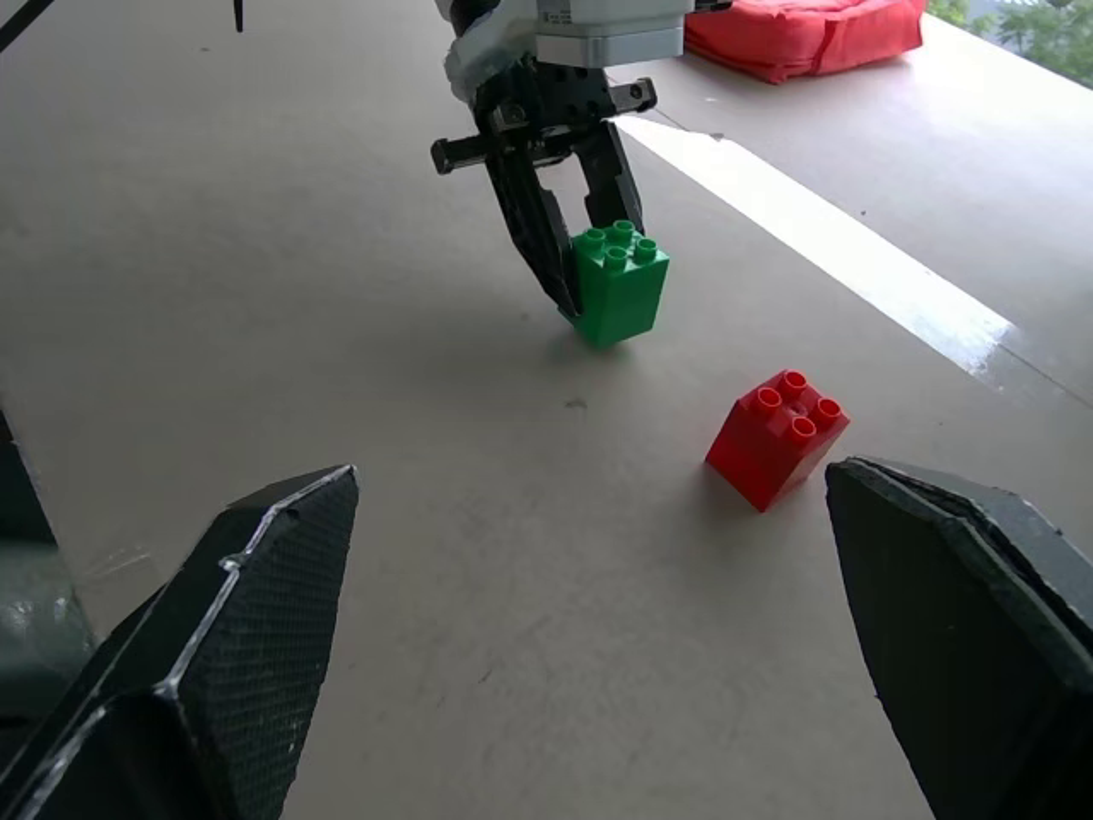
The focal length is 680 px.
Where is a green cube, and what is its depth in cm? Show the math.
Position in the image: (620, 263)
Edge pixels: (617, 341), (622, 220)
Span in pixels = √((622 − 617)² + (341 − 220)²) = 121 px
Actual span ≈ 5.0 cm
Distance from the camera = focal length × actual span / span in pixels = 680 × 5.0 / 121 = 28.1 cm
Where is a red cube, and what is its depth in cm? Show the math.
Position in the image: (783, 426)
Edge pixels: (729, 483), (817, 392)
Span in pixels = √((817 − 729)² + (483 − 392)²) = 127 px
Actual span ≈ 4.6 cm
Distance from the camera = focal length × actual span / span in pixels = 680 × 4.6 / 127 = 24.6 cm
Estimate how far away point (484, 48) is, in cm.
25.1
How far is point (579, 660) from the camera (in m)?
0.207
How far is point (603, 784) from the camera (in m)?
0.185
